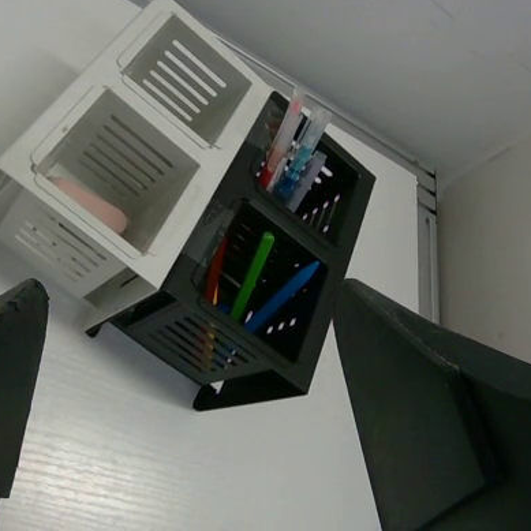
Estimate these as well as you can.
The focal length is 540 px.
What's the adjoining white slatted box at pixel (149, 128)'s width in centimeters? A rough figure will do.
10

How long is the adjoining white slatted box at pixel (149, 128), measured along its longest visible side in centimeters? A rough figure will do.
20

Next, the distance between the black container at pixel (269, 363) and the adjoining white slatted box at pixel (149, 128). [centimeters] A rough figure will do.
16

